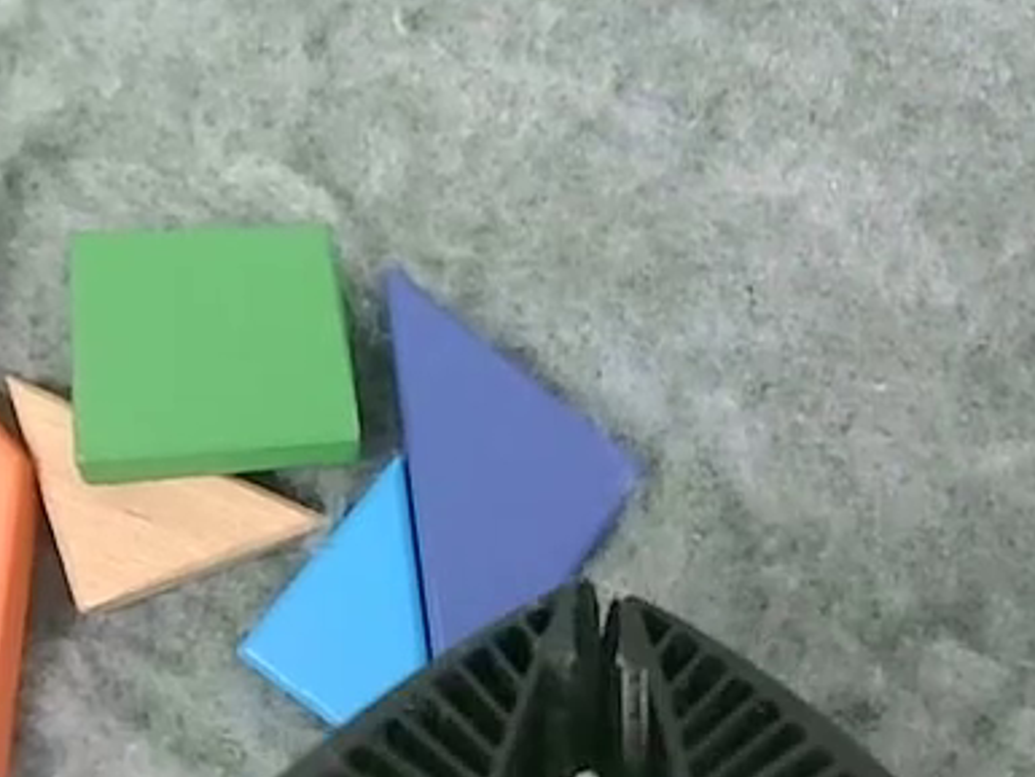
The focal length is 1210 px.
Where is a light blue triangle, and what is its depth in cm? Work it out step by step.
Position in the image: (348, 617)
Opposite edges: (315, 554), (426, 644)
Span in pixels = √((426 - 315)² + (644 - 554)²) = 143 px
Physical span ≈ 1.9 cm
Depth = focal length · physical span / span in pixels = 1210 · 1.9 / 143 = 16.1 cm
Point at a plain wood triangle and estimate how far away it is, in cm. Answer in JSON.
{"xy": [143, 536], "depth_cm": 16.2}
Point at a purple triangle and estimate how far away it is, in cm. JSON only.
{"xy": [493, 461], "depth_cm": 17.2}
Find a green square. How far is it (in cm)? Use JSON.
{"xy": [213, 345], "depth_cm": 16.4}
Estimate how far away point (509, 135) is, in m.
0.193
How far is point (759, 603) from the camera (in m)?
0.182
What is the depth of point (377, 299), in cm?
18.2
